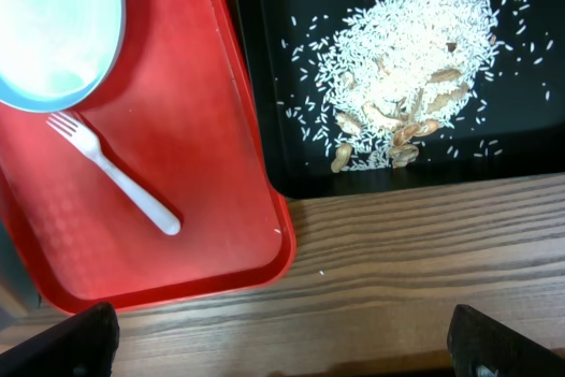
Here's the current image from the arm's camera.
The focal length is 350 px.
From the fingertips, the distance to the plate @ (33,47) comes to 14 in.
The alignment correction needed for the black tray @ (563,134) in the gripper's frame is 8 in to the right and 0 in up.
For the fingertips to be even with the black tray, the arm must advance 7 in.
